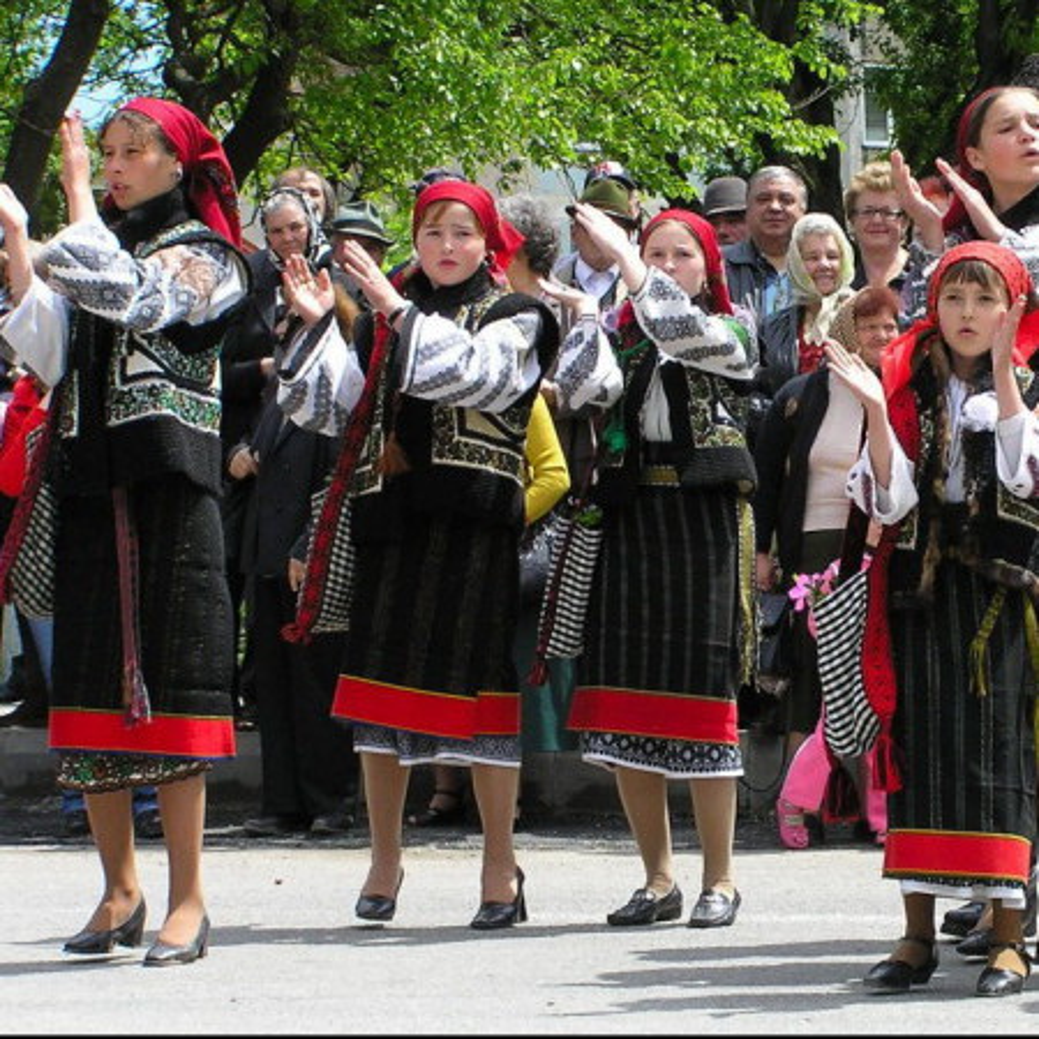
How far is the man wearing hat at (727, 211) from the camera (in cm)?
1778.5
